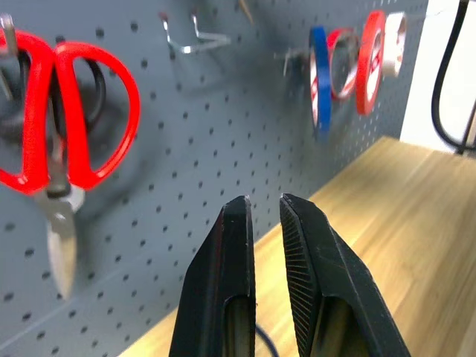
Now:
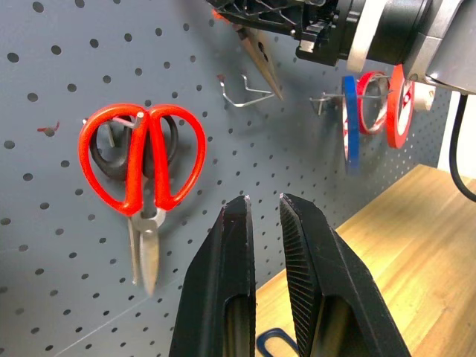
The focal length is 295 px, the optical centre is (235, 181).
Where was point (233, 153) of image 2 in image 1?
[184, 116]
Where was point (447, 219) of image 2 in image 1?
[412, 190]
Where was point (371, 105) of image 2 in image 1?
[339, 67]
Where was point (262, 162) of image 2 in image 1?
[219, 128]
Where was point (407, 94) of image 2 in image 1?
[376, 57]
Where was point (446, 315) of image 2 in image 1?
[415, 288]
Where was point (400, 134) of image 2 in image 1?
[370, 99]
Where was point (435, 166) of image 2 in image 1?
[398, 139]
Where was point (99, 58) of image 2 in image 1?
out of view
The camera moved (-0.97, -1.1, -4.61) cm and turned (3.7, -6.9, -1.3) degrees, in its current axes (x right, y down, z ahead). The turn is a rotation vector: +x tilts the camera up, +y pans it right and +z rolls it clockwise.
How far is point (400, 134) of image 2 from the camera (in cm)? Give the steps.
In image 1: (370, 99)
Lens distortion: small
Without the rotation = (370, 99) rotated by (-3.7, 6.9, 1.3) degrees = (415, 118)
Parallax in y = 118 - 134 = -16 px
Pixels from centre = 118 - 181 = -63 px
Depth = (focal length * move down - pixels from centre * move ahead) / parallax = (295 * (-1.1) - (-63) * (-4.61)) / (-16) = (-324.5 - 290.43) / (-16) = -614.93 / (-16) = 38.4 cm
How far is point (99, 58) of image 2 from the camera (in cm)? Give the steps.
In image 1: out of view, so can't triangulate
Depth: about 20.4 cm
